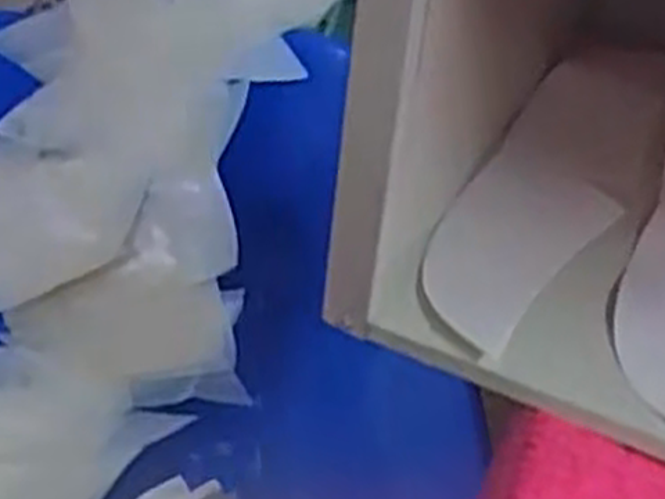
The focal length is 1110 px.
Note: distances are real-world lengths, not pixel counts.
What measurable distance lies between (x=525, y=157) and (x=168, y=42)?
1.408 feet

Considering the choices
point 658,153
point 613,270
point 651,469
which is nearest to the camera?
point 651,469

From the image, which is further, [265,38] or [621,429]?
[265,38]

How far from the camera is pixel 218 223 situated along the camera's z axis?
2.948 ft

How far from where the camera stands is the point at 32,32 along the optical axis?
876 mm

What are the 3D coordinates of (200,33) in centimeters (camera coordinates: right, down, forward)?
(-10.7, -17.4, 88.7)

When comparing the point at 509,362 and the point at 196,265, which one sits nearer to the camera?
the point at 509,362

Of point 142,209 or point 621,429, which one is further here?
point 142,209

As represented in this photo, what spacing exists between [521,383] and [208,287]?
0.459 meters

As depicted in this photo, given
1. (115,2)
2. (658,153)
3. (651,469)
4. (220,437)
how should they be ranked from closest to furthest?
(651,469), (658,153), (220,437), (115,2)

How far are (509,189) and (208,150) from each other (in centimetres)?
40.9

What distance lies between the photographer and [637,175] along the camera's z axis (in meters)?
0.532

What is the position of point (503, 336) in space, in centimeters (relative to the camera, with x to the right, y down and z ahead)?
(6.8, 3.4, 44.9)

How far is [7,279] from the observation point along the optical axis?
2.894 ft

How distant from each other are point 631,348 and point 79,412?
44.7 cm

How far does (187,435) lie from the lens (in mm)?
773

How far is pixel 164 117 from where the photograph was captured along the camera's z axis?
0.885 meters

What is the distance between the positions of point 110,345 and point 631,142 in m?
0.444

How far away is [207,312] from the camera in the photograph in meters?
0.845

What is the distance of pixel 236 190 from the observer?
0.895m

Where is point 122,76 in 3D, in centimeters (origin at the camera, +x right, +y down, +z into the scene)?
(-17.0, -13.9, 88.3)

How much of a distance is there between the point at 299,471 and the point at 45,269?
26.2cm

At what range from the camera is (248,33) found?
0.889 meters
